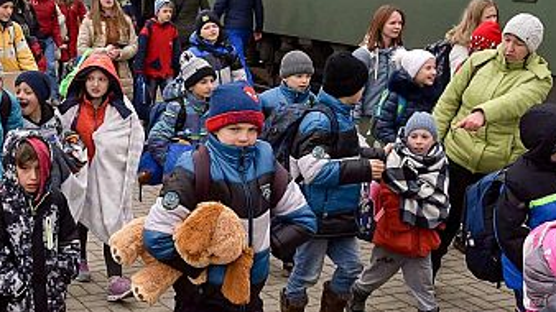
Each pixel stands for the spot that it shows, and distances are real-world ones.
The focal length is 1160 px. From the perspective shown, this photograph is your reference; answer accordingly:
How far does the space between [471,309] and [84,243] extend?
245cm

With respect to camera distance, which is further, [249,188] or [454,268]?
[454,268]

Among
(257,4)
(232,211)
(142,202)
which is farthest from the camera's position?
(257,4)

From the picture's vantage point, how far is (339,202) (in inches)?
232

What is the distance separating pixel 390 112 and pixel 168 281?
310cm

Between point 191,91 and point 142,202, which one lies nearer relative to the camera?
point 191,91

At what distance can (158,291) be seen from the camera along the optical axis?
14.5 feet

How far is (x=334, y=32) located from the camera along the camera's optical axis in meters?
12.4

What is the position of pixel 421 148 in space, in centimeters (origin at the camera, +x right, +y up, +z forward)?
(73, 4, 605)

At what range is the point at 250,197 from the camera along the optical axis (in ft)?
14.7

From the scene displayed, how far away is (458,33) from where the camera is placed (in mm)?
8008

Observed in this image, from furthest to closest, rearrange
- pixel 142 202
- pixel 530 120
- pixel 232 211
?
1. pixel 142 202
2. pixel 530 120
3. pixel 232 211

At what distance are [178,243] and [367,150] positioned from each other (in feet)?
6.47

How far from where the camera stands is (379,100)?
7.52 meters

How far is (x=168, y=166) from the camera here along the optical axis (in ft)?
22.2

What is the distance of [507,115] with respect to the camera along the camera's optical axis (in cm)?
660

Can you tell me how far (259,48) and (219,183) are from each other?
34.9 ft

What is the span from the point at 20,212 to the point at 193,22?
27.7 feet

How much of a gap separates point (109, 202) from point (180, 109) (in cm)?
70

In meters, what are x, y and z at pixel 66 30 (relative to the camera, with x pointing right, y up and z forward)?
(-2.39, 1.43, 12.97)

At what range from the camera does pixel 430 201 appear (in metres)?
6.08

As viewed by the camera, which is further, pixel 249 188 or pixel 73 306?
pixel 73 306

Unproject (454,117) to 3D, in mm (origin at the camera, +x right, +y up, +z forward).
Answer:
(1035, 229, 6970)
